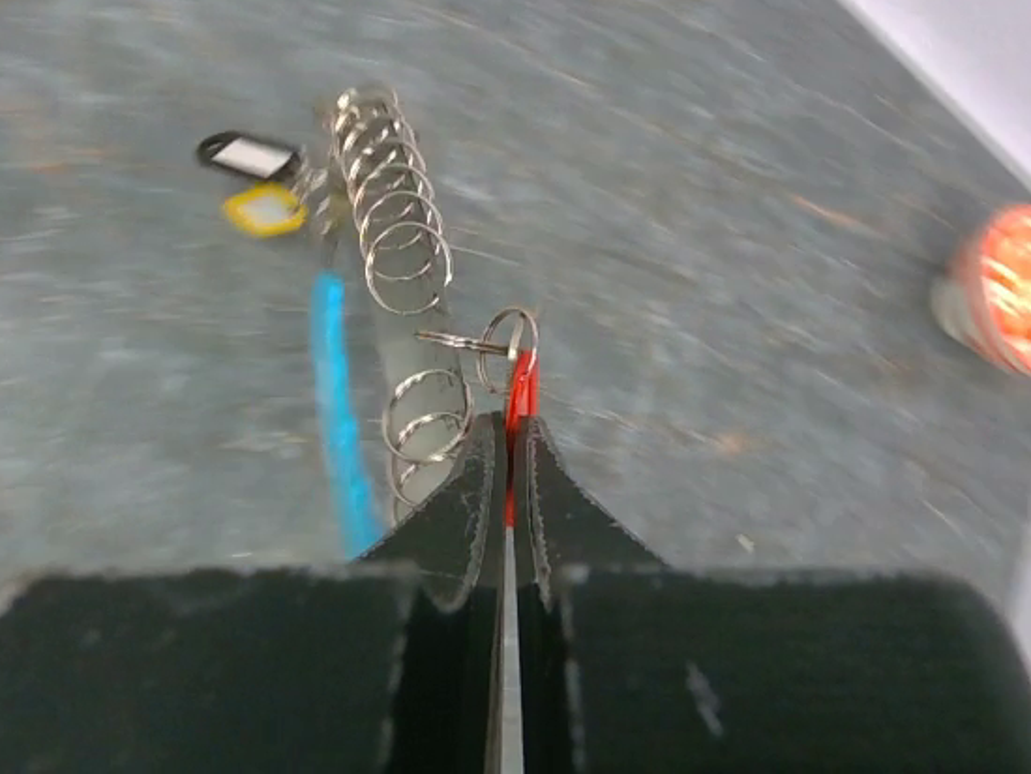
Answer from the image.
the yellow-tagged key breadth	2.9 centimeters.
